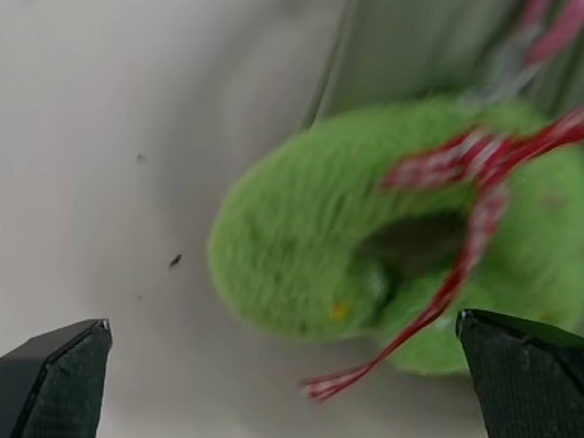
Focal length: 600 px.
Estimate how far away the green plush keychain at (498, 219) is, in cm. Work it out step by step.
True size ~ 5.8 cm
Edges: (414, 103), (575, 326)
Size in the image = sqrt((575 - 414)**2 + (326 - 103)**2) = 275 px
Depth = focal length * true size / size in the image = 600 * 5.8 / 275 = 12.7 cm
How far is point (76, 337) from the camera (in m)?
0.089
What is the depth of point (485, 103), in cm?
11.5
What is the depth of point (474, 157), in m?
0.109
